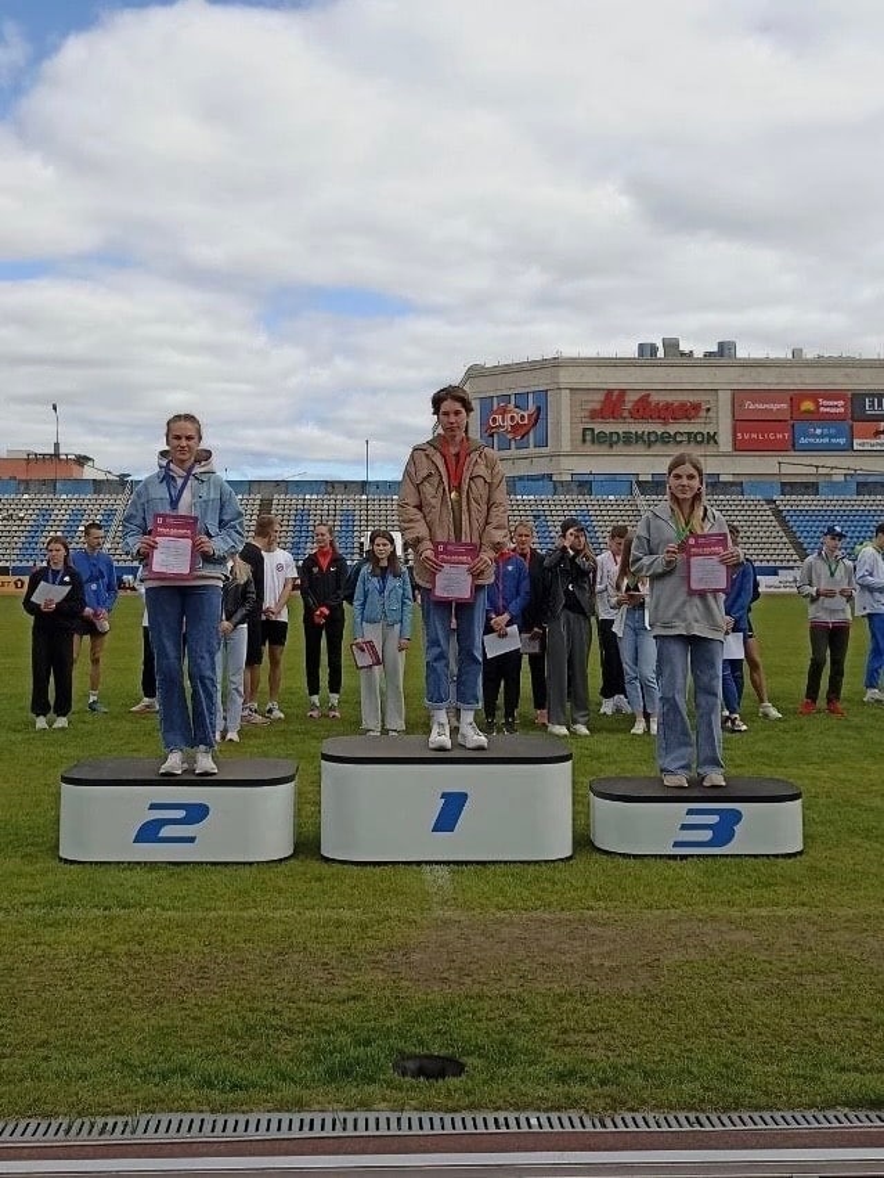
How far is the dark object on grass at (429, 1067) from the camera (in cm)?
362.3
